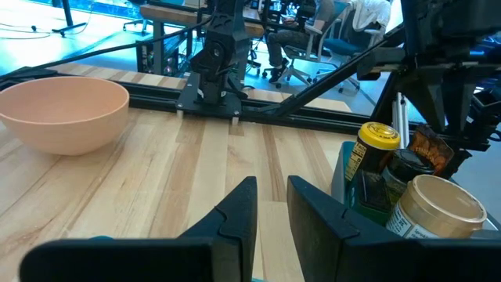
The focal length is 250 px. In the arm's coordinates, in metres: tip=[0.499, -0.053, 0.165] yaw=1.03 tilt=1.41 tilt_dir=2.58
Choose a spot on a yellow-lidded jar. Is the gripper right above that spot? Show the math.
Yellow-lidded jar: pixel (378, 139)
Going straight down, the gripper lands: below the picture
Offset right in the picture ≈ 0.154 m
Offset up in the picture ≈ 0.186 m
Picture right, in the arm's axes = (cos(yaw), sin(yaw)) = (cos(1.03), sin(1.03)) = (0.515, 0.857)
Picture up, in the arm's axes = (-sin(yaw), cos(yaw)) = (-0.857, 0.515)
Move = offset right · picture right + offset up · picture up = 0.154 · (0.515, 0.857) + 0.186 · (-0.857, 0.515) = (-0.080, 0.228) m
Goal = tip + move = (0.499, -0.053) + (-0.080, 0.228) = (0.419, 0.175) m
Distance to move = √((-0.080)² + 0.228²) = 0.242 m
Lined up (within 0.02 m)? 0.242 ≥ 0.02, so no
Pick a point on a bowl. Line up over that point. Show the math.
Bowl: pixel (63, 113)
Going straight down, the gripper lands: below the picture
Offset right in the picture ≈ -0.286 m
Offset up in the picture ≈ 0.272 m
Picture right, in the arm's axes = (cos(yaw), sin(yaw)) = (cos(1.03), sin(1.03)) = (0.515, 0.857)
Picture up, in the arm's axes = (-sin(yaw), cos(yaw)) = (-0.857, 0.515)
Move = offset right · picture right + offset up · picture up = -0.286 · (0.515, 0.857) + 0.272 · (-0.857, 0.515) = (-0.380, -0.105) m
Goal = tip + move = (0.499, -0.053) + (-0.380, -0.105) = (0.119, -0.158) m
Distance to move = √((-0.380)² + (-0.105)²) = 0.394 m
Lined up to begin with (within 0.02 m)? 0.394 ≥ 0.02, so no
